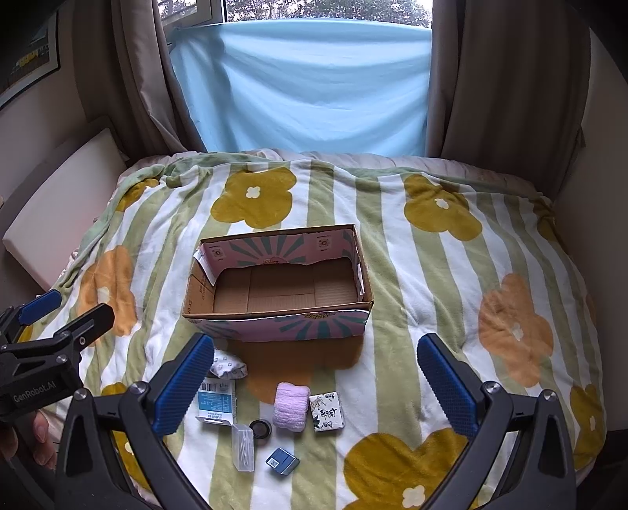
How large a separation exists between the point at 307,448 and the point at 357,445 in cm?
8.3

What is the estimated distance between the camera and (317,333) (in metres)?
0.413

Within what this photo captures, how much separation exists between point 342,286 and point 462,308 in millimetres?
266

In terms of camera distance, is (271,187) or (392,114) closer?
(271,187)

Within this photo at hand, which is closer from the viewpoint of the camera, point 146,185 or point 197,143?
point 146,185

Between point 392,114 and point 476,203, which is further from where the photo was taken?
point 392,114

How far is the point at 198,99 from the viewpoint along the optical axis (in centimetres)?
81.9

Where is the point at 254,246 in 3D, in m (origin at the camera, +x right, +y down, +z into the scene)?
(-0.123, -0.043, 0.479)

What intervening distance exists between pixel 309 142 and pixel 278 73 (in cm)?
36.7

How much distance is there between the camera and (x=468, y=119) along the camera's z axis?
0.637 metres

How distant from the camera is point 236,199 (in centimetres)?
66.9

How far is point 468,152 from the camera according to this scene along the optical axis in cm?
76.3

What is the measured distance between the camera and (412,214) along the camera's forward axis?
0.608m

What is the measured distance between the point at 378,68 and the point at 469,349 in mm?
1007

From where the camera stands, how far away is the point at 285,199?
25.77 inches

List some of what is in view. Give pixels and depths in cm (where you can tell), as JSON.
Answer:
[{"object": "small blue box", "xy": [282, 461], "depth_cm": 28.4}, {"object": "white-and-blue carton", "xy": [215, 401], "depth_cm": 34.7}, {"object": "pink towel roll", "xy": [291, 407], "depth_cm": 33.4}, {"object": "blue sheet", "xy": [307, 85], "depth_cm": 78.4}, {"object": "open cardboard box", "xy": [282, 326], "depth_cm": 38.6}, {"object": "clear plastic case", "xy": [243, 445]}]

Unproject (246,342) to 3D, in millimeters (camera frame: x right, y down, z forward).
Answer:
(-130, 142, 431)

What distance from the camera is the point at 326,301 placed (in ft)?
1.543
